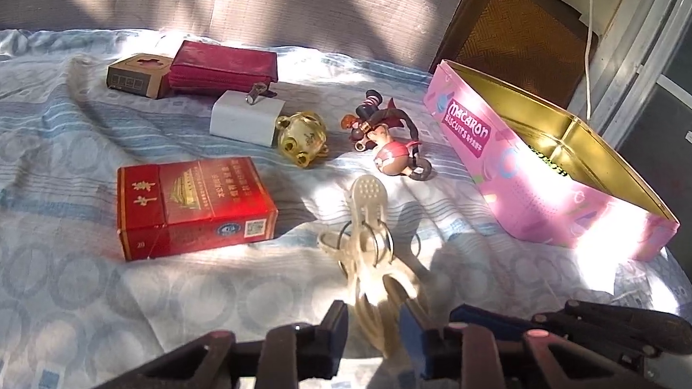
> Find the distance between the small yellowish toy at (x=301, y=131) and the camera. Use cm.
It's roughly 26.3cm from the lens.
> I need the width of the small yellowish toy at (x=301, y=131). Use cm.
That'd be about 3.8cm.
